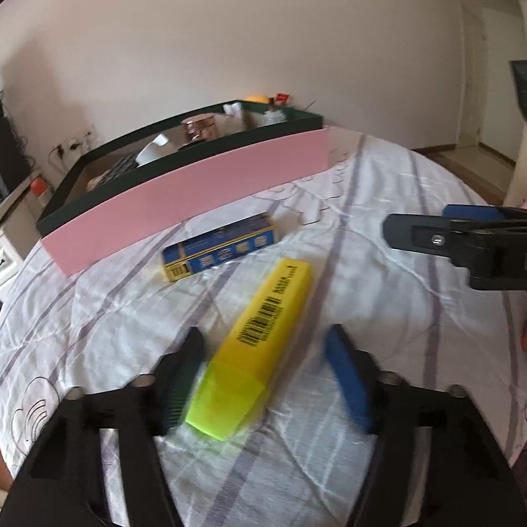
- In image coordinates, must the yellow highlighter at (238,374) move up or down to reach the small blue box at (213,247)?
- Up
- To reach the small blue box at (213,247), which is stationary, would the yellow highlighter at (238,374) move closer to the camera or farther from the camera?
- Farther
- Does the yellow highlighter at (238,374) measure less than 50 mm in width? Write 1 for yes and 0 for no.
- 1
